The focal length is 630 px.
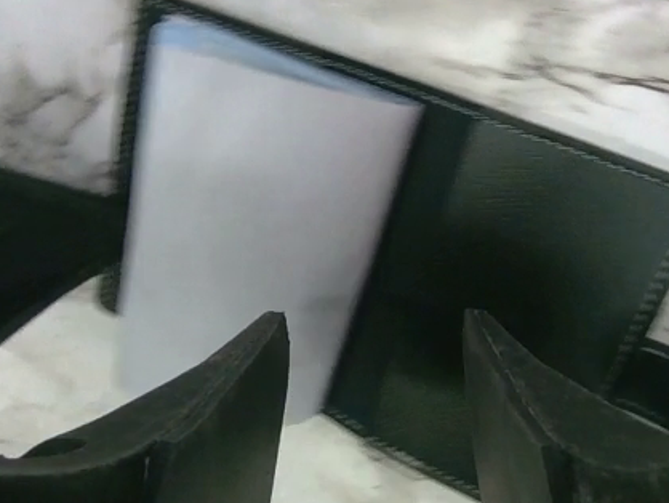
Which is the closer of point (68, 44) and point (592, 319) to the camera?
point (592, 319)

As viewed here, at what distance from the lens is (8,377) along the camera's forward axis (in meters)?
0.250

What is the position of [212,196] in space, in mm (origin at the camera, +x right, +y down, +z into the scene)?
(-31, -14, 163)

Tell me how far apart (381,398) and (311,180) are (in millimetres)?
70

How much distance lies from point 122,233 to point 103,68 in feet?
0.164

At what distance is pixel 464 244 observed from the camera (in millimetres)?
162

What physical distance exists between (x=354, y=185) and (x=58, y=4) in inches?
4.31

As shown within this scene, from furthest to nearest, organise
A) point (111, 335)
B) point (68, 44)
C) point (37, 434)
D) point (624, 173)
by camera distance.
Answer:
point (37, 434) > point (111, 335) > point (68, 44) > point (624, 173)

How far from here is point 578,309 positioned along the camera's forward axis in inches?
6.06

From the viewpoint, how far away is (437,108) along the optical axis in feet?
0.512

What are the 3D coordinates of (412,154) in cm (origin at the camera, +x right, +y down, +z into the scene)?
(2.0, -2.5, 16.1)

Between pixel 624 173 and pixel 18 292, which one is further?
pixel 18 292

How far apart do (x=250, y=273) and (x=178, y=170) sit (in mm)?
32

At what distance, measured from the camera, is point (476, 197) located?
15.8 centimetres

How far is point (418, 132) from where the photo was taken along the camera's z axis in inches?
6.27

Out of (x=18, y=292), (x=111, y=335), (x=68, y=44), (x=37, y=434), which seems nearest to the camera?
(x=18, y=292)

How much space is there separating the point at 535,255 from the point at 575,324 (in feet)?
0.067

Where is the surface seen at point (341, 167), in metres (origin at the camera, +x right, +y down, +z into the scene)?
(0.002, -0.021, 0.159)

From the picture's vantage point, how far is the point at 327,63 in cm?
16.3

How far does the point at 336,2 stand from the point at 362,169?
0.144ft

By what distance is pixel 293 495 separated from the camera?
21.3 cm

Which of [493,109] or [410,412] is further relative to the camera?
[410,412]

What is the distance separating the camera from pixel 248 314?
0.574 ft
